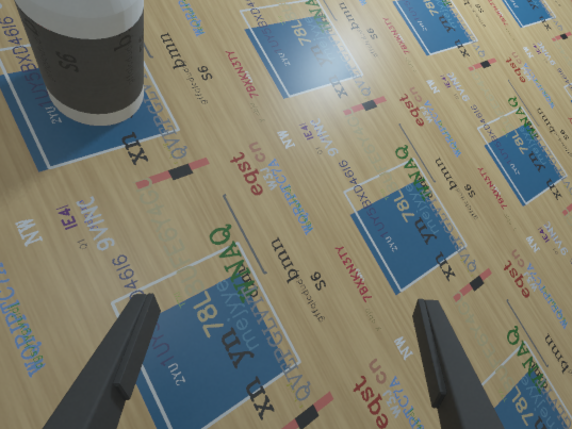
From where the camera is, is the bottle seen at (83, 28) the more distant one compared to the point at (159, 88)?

No

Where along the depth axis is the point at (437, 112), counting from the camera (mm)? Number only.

386

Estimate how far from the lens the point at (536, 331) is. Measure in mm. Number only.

339

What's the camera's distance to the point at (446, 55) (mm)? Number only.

419

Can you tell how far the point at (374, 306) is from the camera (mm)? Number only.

296

